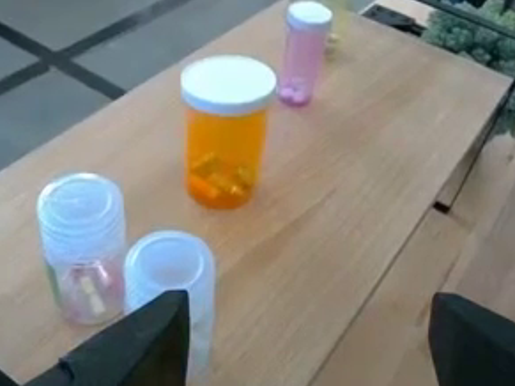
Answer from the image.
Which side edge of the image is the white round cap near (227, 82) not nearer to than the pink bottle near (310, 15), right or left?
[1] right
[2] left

[1] right

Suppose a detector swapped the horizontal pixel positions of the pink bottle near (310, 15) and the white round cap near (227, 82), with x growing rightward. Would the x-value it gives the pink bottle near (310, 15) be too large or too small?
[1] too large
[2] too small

[2] too small

